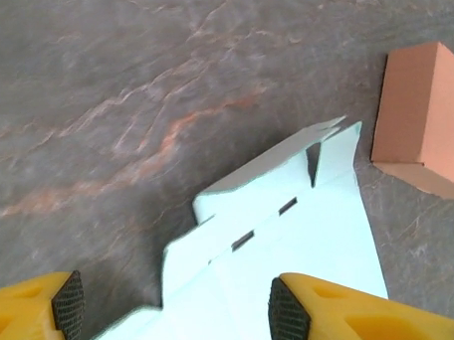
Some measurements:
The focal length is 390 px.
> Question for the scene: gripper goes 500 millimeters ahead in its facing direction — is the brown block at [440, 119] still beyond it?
no
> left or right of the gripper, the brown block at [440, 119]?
right
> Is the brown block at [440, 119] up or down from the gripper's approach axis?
down
